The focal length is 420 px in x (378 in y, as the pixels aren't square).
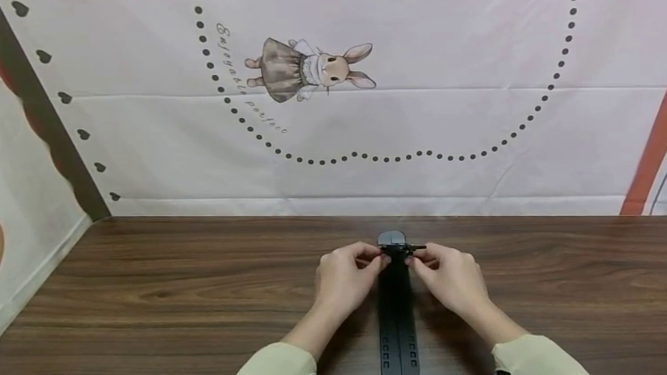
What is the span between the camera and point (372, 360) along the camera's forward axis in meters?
0.509

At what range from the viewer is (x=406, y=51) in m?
0.554

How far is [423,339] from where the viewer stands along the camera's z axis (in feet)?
1.708

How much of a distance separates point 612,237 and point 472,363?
340 mm

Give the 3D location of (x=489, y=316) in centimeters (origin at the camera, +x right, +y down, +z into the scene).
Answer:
(16.3, 14.9, 43.4)

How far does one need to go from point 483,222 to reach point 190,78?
0.512 meters

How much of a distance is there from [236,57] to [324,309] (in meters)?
0.368

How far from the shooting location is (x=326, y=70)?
0.579m

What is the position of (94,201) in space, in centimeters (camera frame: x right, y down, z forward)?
(-37.8, 2.3, 73.3)

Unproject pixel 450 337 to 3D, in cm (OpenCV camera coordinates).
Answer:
(14.5, 20.5, 51.9)

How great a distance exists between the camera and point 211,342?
54.7 centimetres

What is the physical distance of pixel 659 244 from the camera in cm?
60.8

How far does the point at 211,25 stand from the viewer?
21.21 inches

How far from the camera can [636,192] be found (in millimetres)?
637

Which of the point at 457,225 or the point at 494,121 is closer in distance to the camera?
the point at 494,121

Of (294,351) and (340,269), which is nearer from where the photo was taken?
(294,351)

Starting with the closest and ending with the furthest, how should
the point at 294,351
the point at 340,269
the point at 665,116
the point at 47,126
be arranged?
the point at 294,351, the point at 340,269, the point at 665,116, the point at 47,126

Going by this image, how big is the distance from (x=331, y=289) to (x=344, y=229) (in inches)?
8.50

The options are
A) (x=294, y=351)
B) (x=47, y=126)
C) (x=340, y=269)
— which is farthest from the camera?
(x=47, y=126)

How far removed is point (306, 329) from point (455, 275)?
0.179m

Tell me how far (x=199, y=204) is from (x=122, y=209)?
0.418 feet

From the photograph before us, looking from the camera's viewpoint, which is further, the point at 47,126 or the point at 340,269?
the point at 47,126

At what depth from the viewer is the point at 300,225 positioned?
0.710 m
